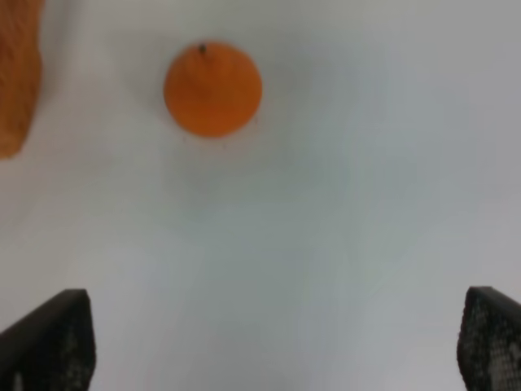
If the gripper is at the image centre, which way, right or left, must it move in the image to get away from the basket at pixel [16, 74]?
right
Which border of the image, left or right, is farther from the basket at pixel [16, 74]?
right
